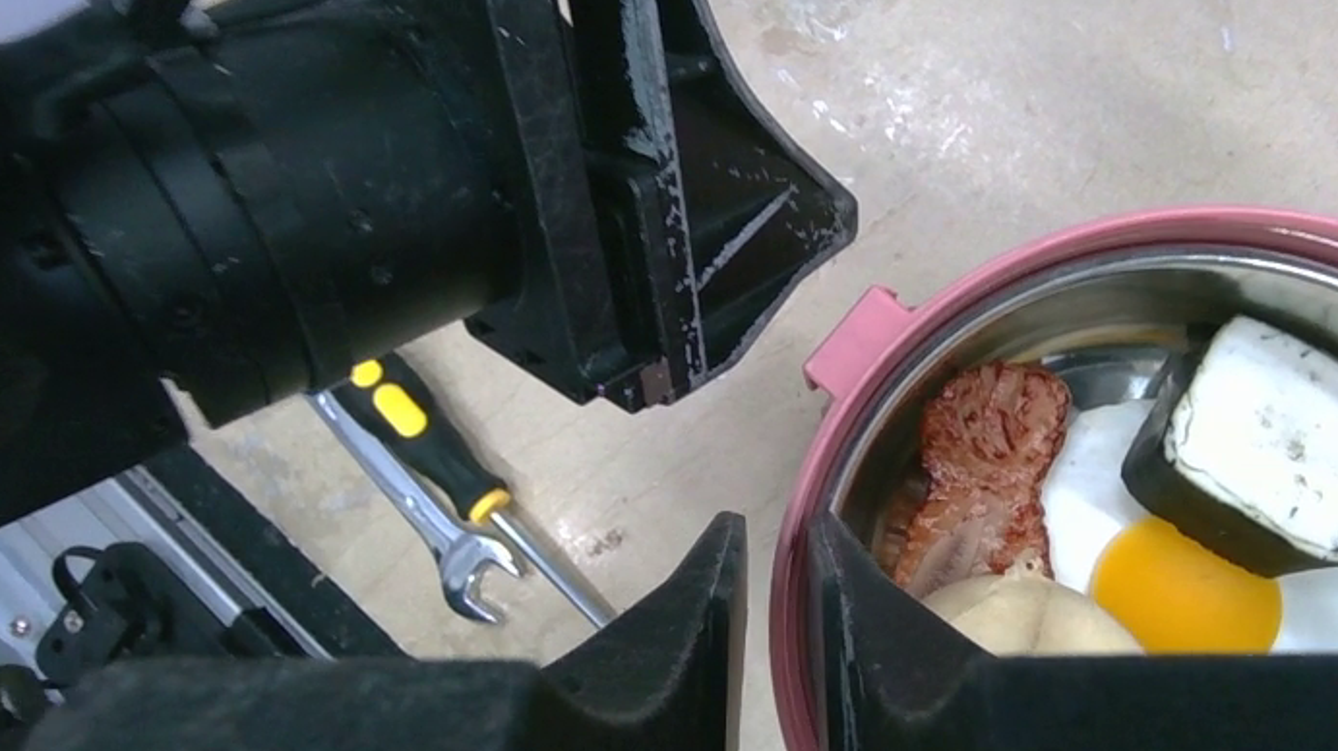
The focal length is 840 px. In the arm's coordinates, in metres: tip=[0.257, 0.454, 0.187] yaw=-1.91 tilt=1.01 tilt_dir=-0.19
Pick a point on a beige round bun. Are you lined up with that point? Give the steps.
Beige round bun: at (1021, 614)
Going straight down, the gripper lands at: (779, 551)
Gap right in the image ≈ 0.042 m
Gap up in the image ≈ -0.011 m
Image right, in the arm's axes = (cos(yaw), sin(yaw)) = (cos(-1.91), sin(-1.91)) = (-0.333, -0.943)
Image up, in the arm's axes = (-sin(yaw), cos(yaw)) = (0.943, -0.333)
Move = gap right × image right + gap up × image up = 0.042 × (-0.333, -0.943) + (-0.011) × (0.943, -0.333) = (-0.024, -0.036) m
Goal = tip + move = (0.257, 0.454) + (-0.024, -0.036) = (0.233, 0.418) m
Length of the move = √((-0.024)² + (-0.036)²) = 0.043 m
Lined up (within 0.02 m)? 0.043 ≥ 0.02, so no
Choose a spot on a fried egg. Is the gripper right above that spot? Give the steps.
Fried egg: at (1180, 595)
Going straight down, the gripper lands at: (779, 551)
Gap right in the image ≈ 0.076 m
Gap up in the image ≈ -0.009 m
Image right, in the arm's axes = (cos(yaw), sin(yaw)) = (cos(-1.91), sin(-1.91)) = (-0.333, -0.943)
Image up, in the arm's axes = (-sin(yaw), cos(yaw)) = (0.943, -0.333)
Move = gap right × image right + gap up × image up = 0.076 × (-0.333, -0.943) + (-0.009) × (0.943, -0.333) = (-0.034, -0.069) m
Goal = tip + move = (0.257, 0.454) + (-0.034, -0.069) = (0.223, 0.385) m
Length of the move = √((-0.034)² + (-0.069)²) = 0.077 m
Lined up (within 0.02 m)? 0.077 ≥ 0.02, so no
